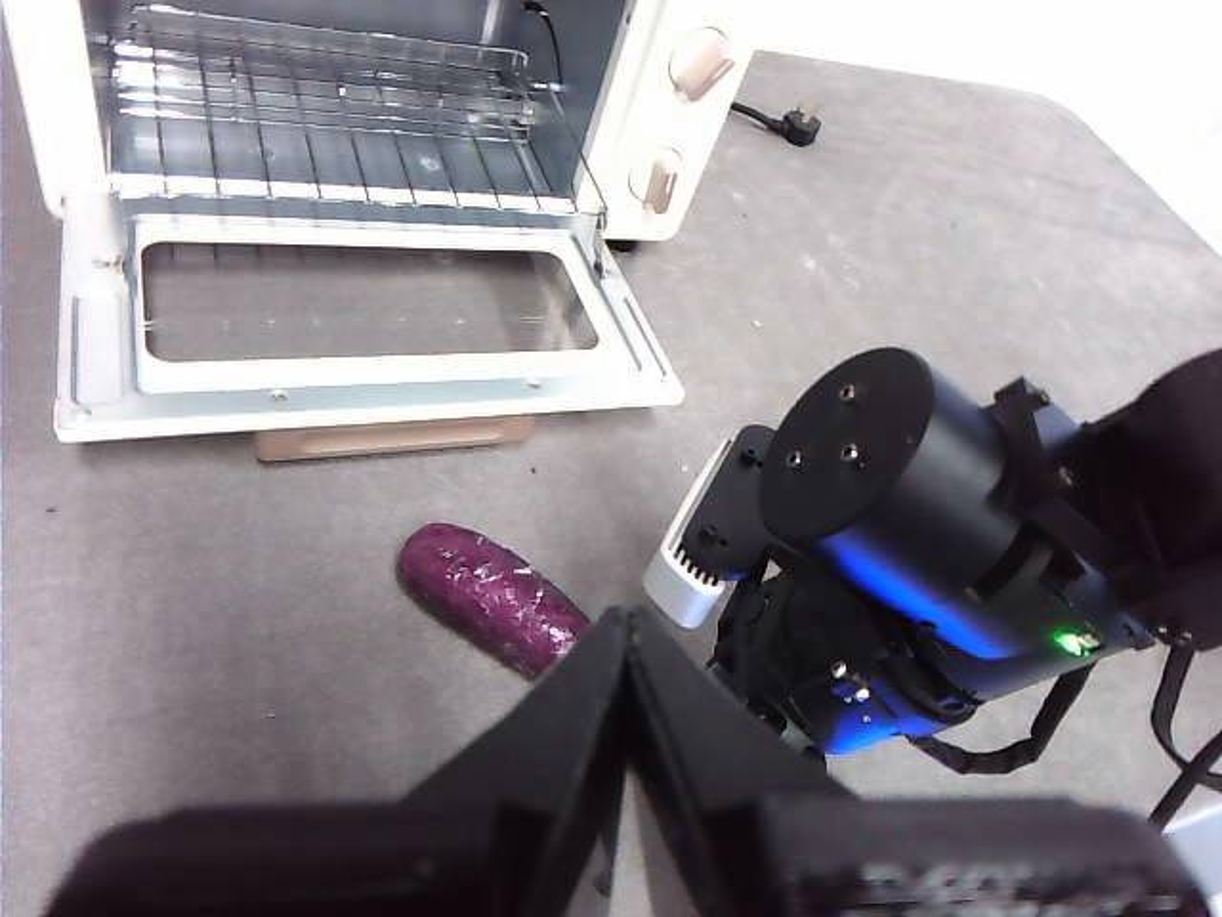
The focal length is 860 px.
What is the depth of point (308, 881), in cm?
5.2
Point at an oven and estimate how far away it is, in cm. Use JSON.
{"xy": [650, 79], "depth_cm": 48.4}
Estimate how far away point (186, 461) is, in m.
0.411
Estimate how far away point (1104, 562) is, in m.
0.222
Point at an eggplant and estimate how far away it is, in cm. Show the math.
Position in the image: (487, 598)
Endpoints: (458, 634), (518, 554)
Apparent size = √((518 - 458)² + (634 - 554)²) = 100 px
True size ≈ 4.4 cm
Distance = focal length × true size / apparent size = 860 × 4.4 / 100 = 37.8 cm
